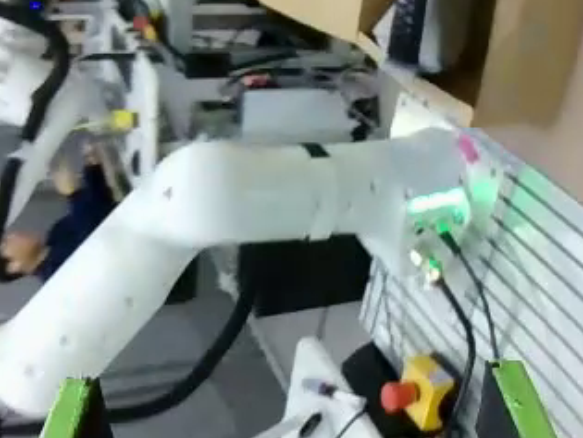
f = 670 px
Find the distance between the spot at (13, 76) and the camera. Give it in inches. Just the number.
32.0
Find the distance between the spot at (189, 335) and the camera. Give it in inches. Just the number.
141.9
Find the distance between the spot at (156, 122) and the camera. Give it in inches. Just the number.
89.1
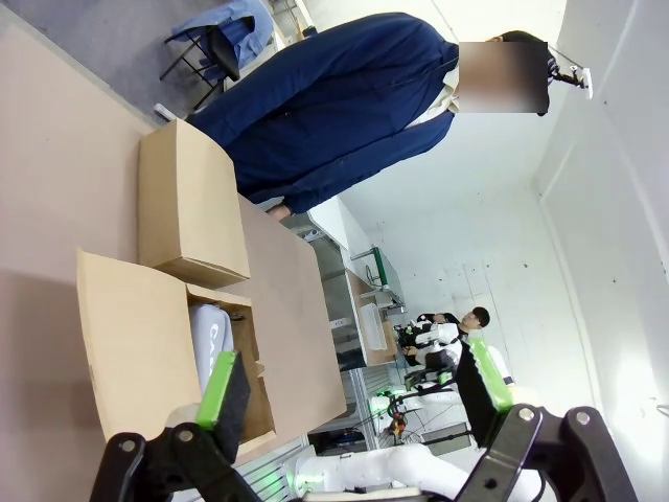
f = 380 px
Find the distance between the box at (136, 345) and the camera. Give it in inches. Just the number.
13.2
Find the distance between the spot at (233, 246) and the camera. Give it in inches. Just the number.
24.1
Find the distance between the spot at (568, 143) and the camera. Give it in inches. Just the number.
109.2
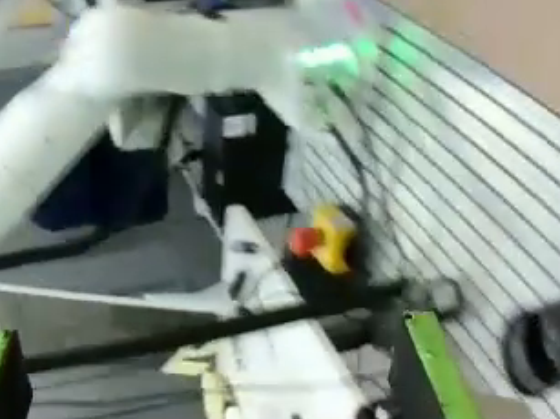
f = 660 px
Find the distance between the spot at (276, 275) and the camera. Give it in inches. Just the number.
40.6
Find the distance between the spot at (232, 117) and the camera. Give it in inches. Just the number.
90.7
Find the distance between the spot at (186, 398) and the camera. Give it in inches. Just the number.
127.6
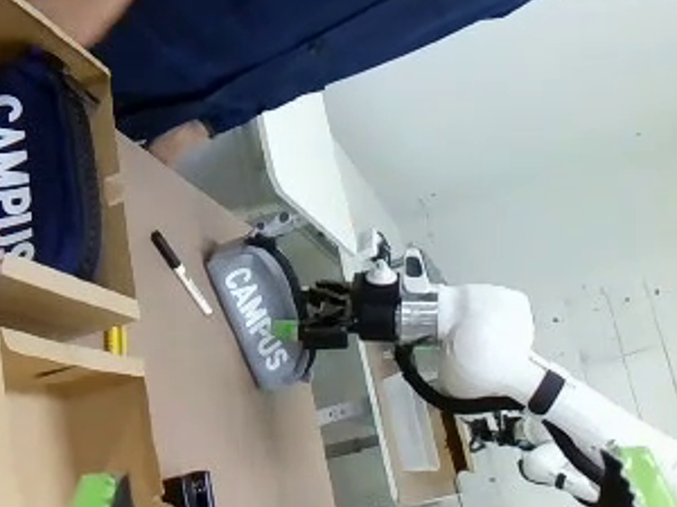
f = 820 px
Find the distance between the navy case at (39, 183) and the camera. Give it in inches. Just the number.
23.7
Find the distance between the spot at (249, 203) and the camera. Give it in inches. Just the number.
68.4
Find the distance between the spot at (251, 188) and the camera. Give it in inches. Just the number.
68.8
